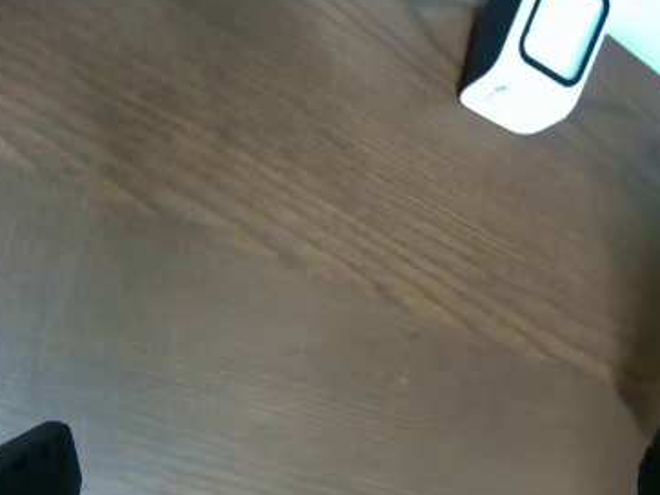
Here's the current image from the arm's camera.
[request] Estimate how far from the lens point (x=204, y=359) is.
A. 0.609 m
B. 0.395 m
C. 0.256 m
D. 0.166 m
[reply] B
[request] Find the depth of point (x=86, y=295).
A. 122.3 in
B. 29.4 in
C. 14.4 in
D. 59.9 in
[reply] C
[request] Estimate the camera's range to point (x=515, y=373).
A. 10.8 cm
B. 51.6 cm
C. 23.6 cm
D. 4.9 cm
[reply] B
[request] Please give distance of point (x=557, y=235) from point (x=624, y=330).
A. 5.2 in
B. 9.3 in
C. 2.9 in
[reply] A
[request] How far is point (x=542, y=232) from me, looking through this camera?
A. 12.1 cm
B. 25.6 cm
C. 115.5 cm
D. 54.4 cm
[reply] D
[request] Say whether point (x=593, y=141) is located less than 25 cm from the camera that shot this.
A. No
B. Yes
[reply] A
